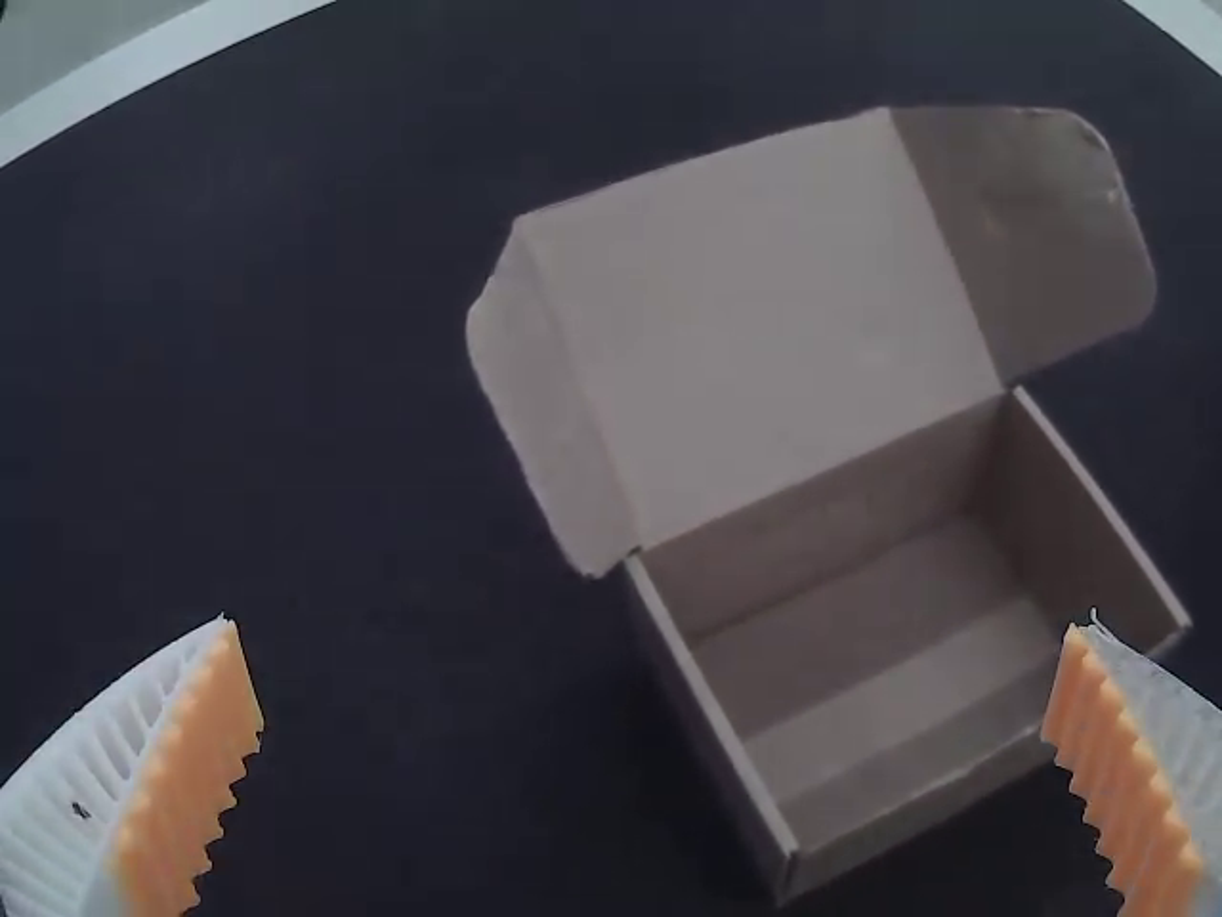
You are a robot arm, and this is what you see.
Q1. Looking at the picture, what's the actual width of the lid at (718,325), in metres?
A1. 0.123 metres

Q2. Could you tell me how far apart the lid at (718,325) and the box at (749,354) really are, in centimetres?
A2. 1.5 centimetres

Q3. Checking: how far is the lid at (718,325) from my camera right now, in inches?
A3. 14.9 inches

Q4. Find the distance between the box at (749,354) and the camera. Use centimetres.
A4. 38.0 centimetres

